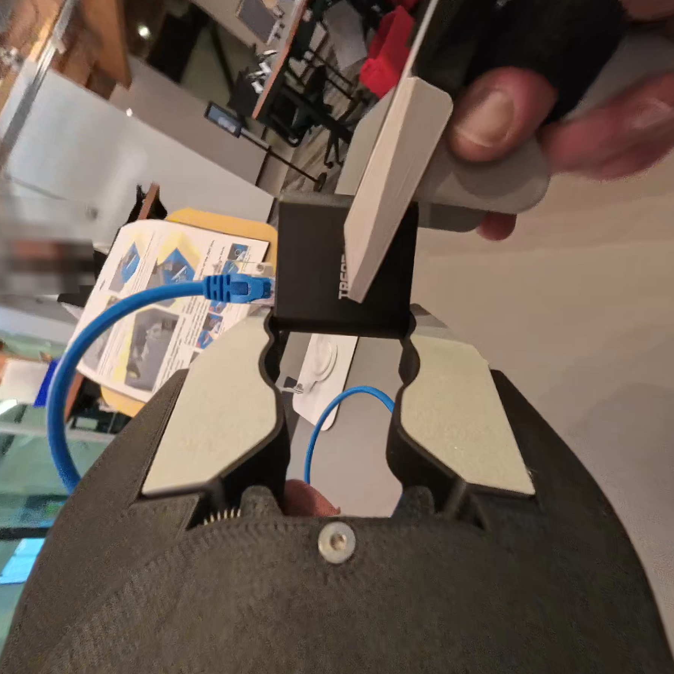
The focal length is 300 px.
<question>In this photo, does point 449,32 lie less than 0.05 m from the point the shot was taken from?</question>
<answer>No</answer>
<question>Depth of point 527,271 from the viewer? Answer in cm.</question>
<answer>28.5</answer>
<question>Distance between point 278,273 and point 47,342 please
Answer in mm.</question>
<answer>4408</answer>
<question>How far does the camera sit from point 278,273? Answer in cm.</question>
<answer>11.1</answer>
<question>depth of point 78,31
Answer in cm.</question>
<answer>448.9</answer>
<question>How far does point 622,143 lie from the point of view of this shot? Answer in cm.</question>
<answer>10.5</answer>
